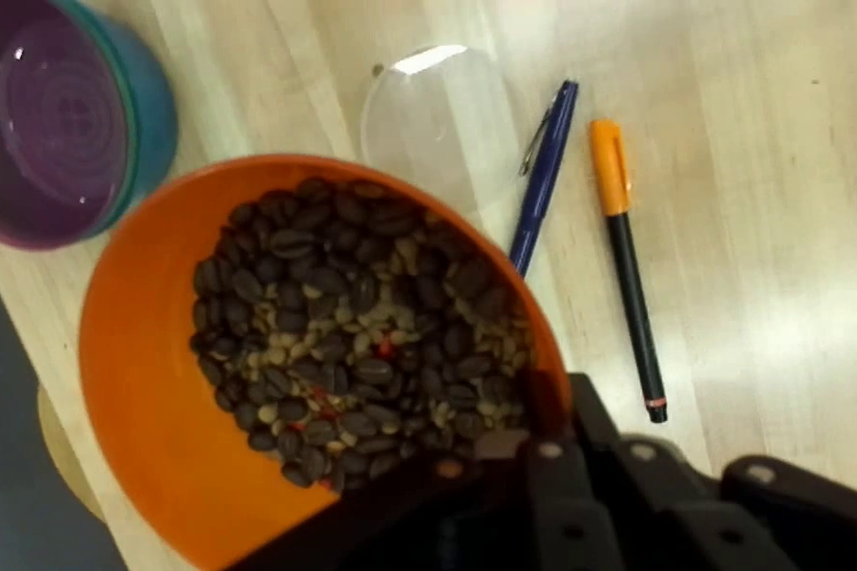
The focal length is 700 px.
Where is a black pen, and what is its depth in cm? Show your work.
Position in the image: (603, 130)
Opposite edges: (602, 120), (653, 422)
Size in pixels = sqrt((653 - 602)^2 + (422 - 120)^2) = 306 px
True size ≈ 14.4 cm
Depth = focal length * true size / size in pixels = 700 * 14.4 / 306 = 32.9 cm
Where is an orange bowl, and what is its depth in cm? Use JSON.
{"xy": [212, 495], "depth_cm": 19.8}
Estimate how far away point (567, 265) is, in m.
0.335
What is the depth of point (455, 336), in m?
0.177
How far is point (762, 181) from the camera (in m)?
0.301
